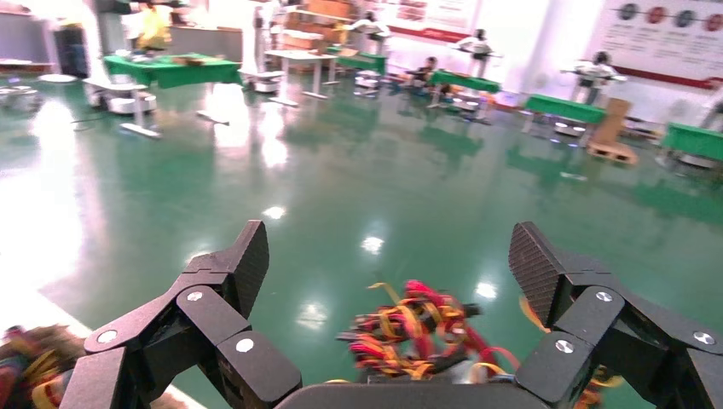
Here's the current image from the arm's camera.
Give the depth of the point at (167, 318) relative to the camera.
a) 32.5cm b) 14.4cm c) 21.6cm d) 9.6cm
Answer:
d)
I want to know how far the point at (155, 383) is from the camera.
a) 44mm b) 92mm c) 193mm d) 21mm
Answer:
b)
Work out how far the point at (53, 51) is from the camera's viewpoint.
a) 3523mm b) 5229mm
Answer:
a)
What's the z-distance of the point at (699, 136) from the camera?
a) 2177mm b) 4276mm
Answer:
b)
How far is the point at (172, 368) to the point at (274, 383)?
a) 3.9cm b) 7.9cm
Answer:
a)
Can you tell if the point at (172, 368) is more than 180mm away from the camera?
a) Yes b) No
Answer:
b)
